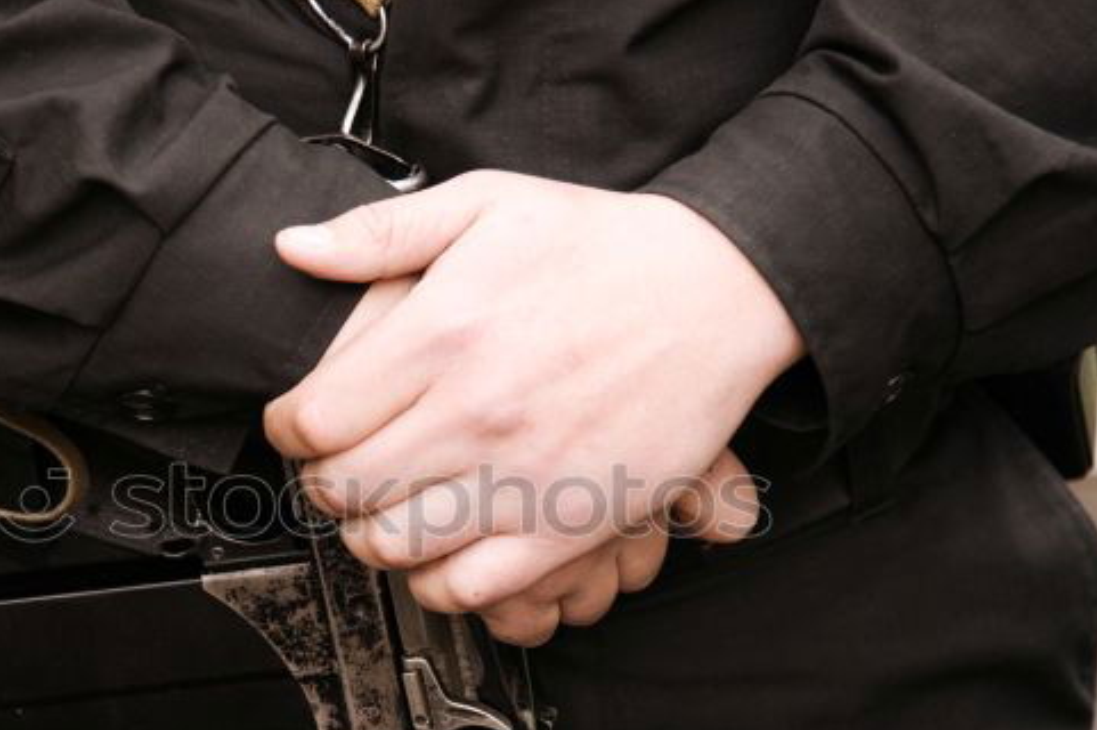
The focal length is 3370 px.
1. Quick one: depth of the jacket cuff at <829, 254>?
94.5 centimeters
